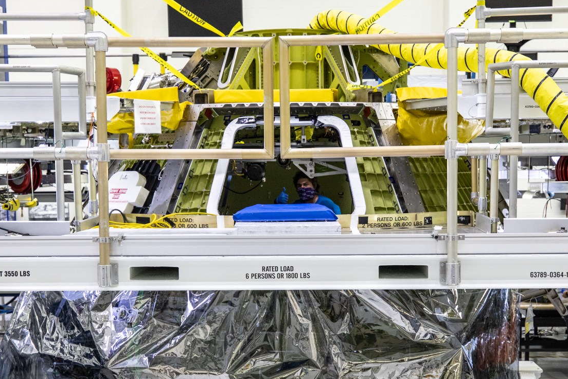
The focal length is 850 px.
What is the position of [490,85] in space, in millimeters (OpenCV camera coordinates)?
(1336, -671, 5555)

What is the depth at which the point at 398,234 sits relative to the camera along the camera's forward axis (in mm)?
3850

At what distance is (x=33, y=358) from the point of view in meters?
5.38

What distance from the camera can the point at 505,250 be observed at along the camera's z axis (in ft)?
12.4

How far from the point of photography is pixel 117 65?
15.3 meters

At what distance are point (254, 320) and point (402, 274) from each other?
124 centimetres

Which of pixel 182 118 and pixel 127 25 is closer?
pixel 182 118

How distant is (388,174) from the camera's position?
6132 millimetres

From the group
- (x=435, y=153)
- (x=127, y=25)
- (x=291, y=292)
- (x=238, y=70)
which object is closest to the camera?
(x=435, y=153)

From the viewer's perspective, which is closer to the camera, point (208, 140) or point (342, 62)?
point (208, 140)

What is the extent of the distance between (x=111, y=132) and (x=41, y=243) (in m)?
2.09

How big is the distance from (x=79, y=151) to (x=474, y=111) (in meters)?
2.07

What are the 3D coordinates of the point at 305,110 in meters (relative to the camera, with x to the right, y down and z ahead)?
(0.16, -0.60, 6.54)

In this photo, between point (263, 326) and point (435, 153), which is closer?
point (435, 153)

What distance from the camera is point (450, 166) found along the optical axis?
3.63 metres

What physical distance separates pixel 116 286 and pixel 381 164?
2.85 meters

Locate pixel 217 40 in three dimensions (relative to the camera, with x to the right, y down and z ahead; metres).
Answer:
(-0.28, -0.63, 3.70)

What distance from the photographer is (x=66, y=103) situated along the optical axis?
8.50m

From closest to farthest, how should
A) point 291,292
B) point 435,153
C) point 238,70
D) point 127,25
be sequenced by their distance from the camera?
1. point 435,153
2. point 291,292
3. point 238,70
4. point 127,25

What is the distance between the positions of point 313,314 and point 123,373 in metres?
1.16

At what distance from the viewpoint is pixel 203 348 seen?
15.8ft

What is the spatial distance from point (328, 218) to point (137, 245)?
1.22 m

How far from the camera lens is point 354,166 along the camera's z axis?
6041 millimetres
